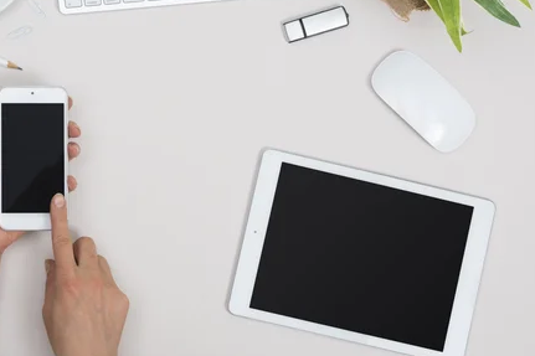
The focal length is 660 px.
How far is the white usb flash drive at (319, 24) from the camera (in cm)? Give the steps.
Endpoints: (284, 33), (348, 13)
Physical span ≈ 9.0 cm
Span in the image = √((348 - 284)² + (33 - 13)²) = 67 px
Depth = focal length × physical span / span in the image = 660 × 9.0 / 67 = 88.7 cm
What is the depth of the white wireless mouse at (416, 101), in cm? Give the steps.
Endpoints: (381, 59), (467, 139)
Physical span ≈ 15.8 cm
Span in the image = √((467 - 381)² + (139 - 59)²) = 117 px
Depth = focal length × physical span / span in the image = 660 × 15.8 / 117 = 89.1 cm
